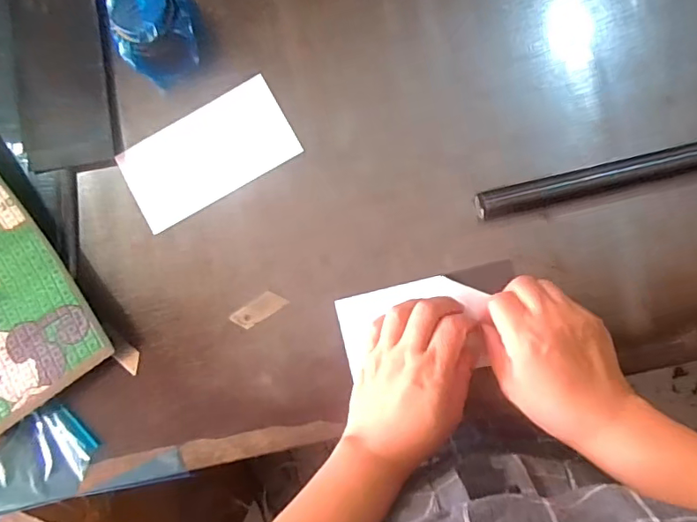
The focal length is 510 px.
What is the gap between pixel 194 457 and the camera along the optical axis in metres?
0.435

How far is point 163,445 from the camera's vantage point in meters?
0.438

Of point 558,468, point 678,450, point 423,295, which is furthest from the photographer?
point 423,295

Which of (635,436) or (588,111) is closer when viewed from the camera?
(635,436)

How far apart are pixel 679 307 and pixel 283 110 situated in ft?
1.205

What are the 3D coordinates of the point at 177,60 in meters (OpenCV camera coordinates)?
(-0.147, -0.173, 0.442)

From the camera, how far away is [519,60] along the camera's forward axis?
439 mm

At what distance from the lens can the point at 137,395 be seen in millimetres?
449

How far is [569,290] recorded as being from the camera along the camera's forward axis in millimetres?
425

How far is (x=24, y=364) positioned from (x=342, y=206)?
0.295 m

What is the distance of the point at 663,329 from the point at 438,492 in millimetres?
227

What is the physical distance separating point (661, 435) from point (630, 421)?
0.060 ft

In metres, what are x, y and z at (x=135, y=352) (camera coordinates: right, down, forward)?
(-0.189, 0.081, 0.454)

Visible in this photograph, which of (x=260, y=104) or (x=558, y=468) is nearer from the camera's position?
(x=558, y=468)

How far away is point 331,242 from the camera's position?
44.6 centimetres

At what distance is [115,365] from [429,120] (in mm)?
350

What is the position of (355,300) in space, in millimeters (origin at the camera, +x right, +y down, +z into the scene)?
(6, 33, 436)

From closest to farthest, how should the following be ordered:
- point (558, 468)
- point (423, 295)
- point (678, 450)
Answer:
point (678, 450)
point (558, 468)
point (423, 295)

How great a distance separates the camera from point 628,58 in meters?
0.432

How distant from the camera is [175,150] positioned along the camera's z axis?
46.1 centimetres

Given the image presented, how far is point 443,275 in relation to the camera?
0.433 metres

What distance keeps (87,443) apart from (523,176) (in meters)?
0.443

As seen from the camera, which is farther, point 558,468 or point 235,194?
point 235,194
